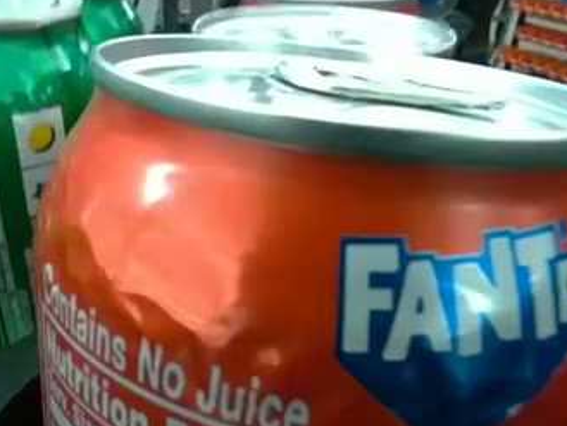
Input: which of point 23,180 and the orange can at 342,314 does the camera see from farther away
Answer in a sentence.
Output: As for point 23,180 and the orange can at 342,314, the farther away is point 23,180.
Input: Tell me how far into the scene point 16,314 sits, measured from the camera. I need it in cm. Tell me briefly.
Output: From the lens, point 16,314 is about 13 cm away.
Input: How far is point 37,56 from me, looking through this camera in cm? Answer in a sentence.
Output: The distance between the camera and point 37,56 comes out to 12 cm.
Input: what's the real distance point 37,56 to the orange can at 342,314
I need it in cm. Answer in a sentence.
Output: The distance separating point 37,56 and the orange can at 342,314 is roughly 10 cm.
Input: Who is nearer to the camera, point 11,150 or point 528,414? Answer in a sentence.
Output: Of point 11,150 and point 528,414, the shallower in depth is point 528,414.
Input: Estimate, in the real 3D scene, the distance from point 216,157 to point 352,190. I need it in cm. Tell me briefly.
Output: distance from point 216,157 to point 352,190 is roughly 1 cm
